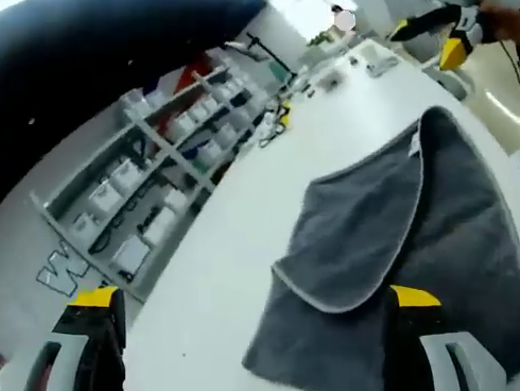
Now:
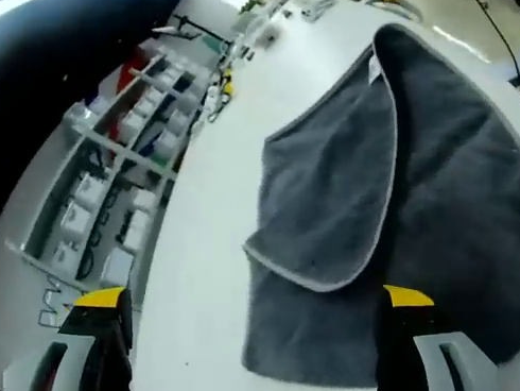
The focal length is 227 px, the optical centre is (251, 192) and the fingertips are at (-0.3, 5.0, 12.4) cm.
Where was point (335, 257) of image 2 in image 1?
[344, 289]
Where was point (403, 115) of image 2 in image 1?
[427, 189]
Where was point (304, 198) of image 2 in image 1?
[331, 237]
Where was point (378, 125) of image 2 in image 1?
[405, 194]
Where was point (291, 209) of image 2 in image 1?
[318, 245]
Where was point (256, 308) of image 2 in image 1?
[268, 318]
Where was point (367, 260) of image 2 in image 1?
[368, 295]
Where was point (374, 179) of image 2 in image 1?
[390, 236]
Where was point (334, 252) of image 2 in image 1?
[345, 285]
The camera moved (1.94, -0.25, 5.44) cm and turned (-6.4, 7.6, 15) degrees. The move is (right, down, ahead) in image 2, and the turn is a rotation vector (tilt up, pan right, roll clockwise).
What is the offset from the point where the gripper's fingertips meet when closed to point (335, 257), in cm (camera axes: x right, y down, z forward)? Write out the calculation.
Same point in image 1: (344, 289)
Lens distortion: too large to triangulate
Estimated depth ≈ 18.1 cm
Right of the camera ≈ 7.2 cm
Down from the camera ≈ 5.7 cm
Offset = (right, down, depth) − fingertips = (7.2, 5.7, 18.1) − (-0.3, 5.0, 12.4) = (7.5, 0.7, 5.7) cm
Would the fingertips close on that exact spot? no
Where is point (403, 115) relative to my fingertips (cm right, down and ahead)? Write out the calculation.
Same point in image 1: (427, 189)
Lens distortion: too large to triangulate
Estimated depth ≈ 17.5 cm
Right of the camera ≈ 14.8 cm
Down from the camera ≈ -7.5 cm
Offset = (right, down, depth) − fingertips = (14.8, -7.5, 17.5) − (-0.3, 5.0, 12.4) = (15.1, -12.5, 5.1) cm
Would the fingertips close on that exact spot? no
